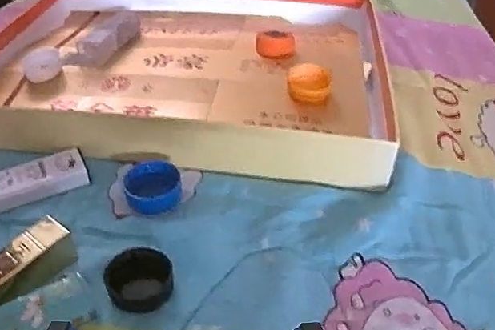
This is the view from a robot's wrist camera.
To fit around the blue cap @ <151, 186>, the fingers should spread 1.2 in.
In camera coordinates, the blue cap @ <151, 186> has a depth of 10.1 in.
